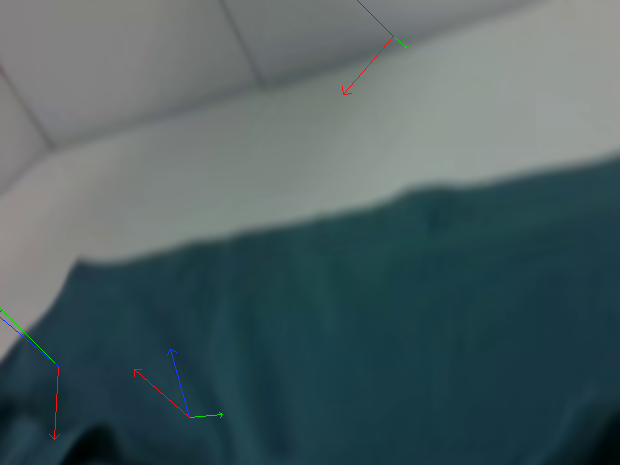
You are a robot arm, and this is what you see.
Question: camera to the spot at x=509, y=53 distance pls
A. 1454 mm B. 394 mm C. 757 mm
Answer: C. 757 mm

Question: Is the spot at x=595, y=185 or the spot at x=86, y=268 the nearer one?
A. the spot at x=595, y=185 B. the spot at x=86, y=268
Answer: A. the spot at x=595, y=185

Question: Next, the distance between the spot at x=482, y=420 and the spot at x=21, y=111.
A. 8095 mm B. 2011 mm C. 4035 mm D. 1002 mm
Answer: D. 1002 mm

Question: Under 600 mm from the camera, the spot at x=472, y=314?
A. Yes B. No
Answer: A. Yes

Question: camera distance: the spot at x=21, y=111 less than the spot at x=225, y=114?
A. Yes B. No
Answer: B. No

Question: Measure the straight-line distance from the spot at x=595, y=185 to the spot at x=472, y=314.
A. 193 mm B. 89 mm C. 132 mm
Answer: C. 132 mm

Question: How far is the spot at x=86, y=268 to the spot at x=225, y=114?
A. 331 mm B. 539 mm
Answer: A. 331 mm

